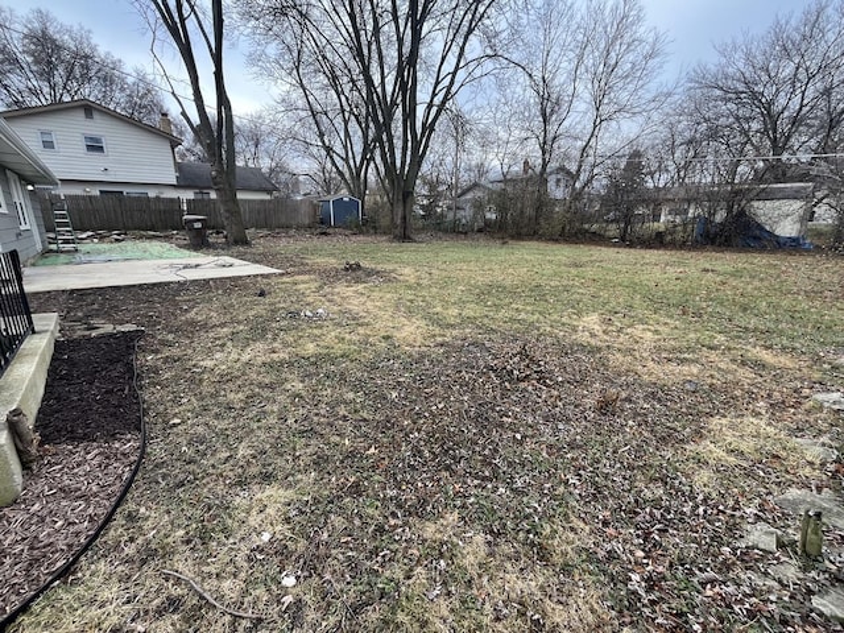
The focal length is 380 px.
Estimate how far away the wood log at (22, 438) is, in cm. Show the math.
Edge pixels: (13, 408), (33, 465)
Actual span ≈ 28.8 cm
Span in pixels = √((33 − 13)² + (465 − 408)²) = 60 px
Distance from the camera = focal length × actual span ÷ span in pixels = 380 × 28.8 ÷ 60 = 182.4 cm
